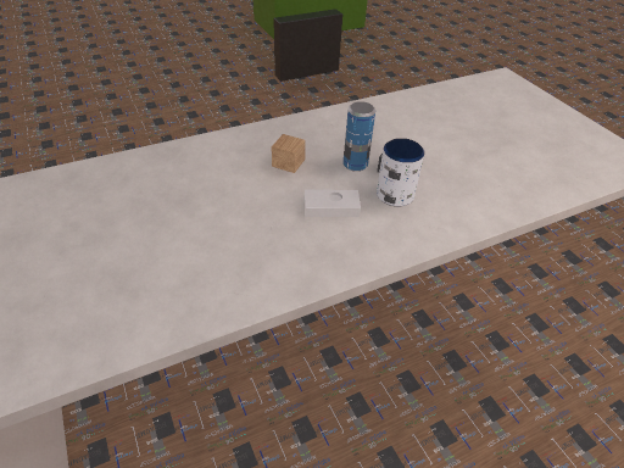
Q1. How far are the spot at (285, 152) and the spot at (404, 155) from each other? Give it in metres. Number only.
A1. 0.240

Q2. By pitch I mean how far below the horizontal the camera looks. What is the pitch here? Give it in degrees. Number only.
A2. 44

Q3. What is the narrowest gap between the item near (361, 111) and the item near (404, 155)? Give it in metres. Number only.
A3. 0.057

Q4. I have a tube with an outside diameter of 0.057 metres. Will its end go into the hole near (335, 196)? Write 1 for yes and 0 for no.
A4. 0

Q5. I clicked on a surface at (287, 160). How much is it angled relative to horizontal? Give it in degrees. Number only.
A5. 90

